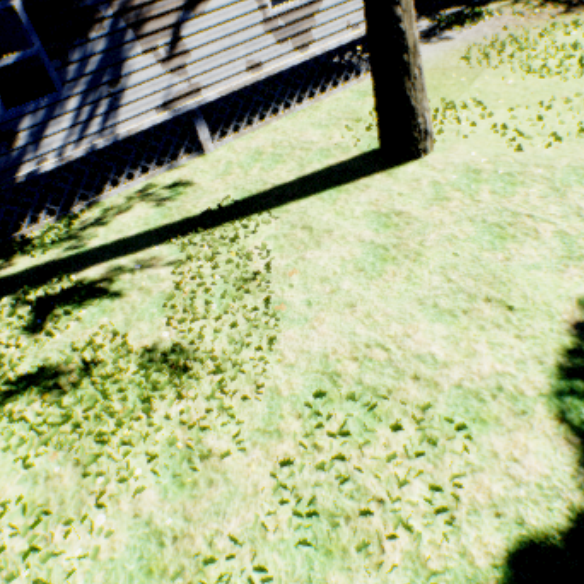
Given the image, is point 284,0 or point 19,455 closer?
point 19,455

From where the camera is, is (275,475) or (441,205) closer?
(275,475)

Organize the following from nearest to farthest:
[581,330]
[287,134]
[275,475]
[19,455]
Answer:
[275,475], [581,330], [19,455], [287,134]

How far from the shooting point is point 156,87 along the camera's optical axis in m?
9.41

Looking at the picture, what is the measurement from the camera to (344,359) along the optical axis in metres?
5.58

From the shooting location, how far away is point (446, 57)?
11408mm

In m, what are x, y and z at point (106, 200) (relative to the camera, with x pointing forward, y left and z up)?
(9.95, 3.41, 1.72)

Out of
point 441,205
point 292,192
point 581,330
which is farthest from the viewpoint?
point 292,192

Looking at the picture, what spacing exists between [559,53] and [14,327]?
34.6 feet

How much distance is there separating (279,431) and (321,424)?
0.40 meters

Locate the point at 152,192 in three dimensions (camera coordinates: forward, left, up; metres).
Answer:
(9.74, 2.51, 1.84)

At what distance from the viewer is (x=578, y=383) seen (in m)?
4.73

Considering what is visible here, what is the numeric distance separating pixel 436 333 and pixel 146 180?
6.78 meters

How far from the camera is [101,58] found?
875 cm

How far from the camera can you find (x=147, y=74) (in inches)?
363

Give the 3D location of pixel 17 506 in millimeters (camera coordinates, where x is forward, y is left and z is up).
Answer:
(5235, 2499, -1921)

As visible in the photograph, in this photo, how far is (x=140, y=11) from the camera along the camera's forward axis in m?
8.68

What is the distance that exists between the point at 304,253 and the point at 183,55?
4.81 m

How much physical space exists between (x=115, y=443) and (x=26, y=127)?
587cm

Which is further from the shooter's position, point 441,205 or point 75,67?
point 75,67

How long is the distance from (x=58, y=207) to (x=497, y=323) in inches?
304

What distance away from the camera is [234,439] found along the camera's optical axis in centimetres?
517

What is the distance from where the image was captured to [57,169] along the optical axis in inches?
369
